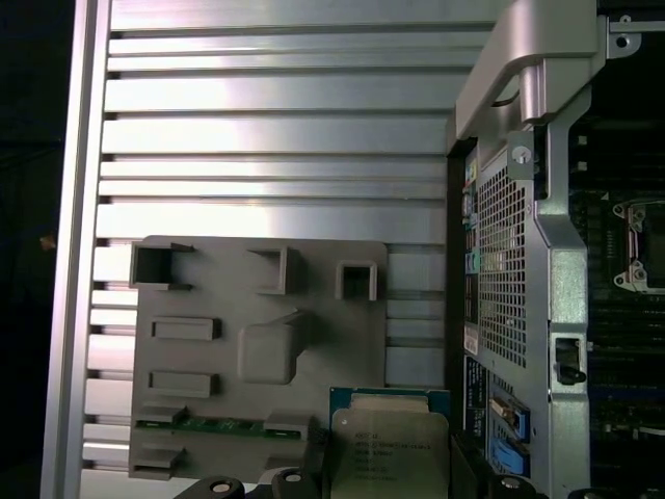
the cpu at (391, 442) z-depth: 131 millimeters
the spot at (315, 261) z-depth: 349 millimeters
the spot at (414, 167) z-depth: 353 millimeters
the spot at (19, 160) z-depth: 1267 millimeters
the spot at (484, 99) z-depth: 232 millimeters
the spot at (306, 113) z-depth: 363 millimeters
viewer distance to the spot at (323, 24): 366 millimeters
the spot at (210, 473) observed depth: 344 millimeters
